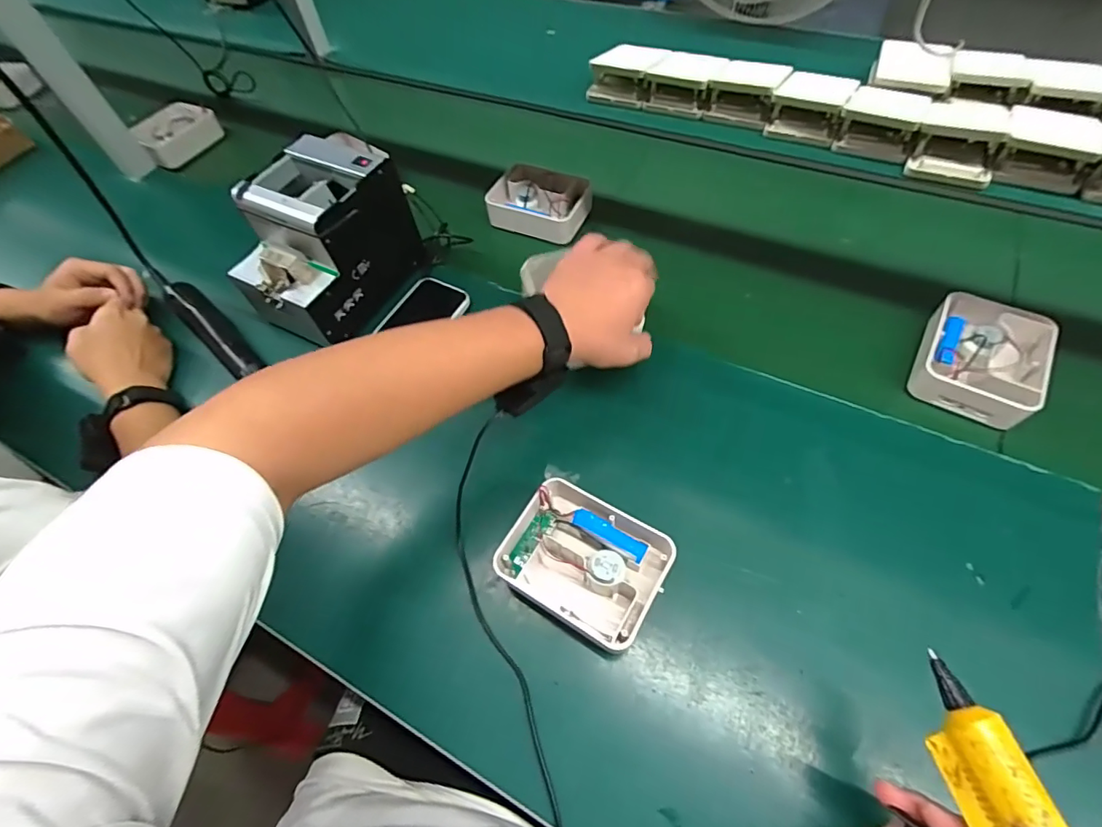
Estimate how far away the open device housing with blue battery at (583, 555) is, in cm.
42.2
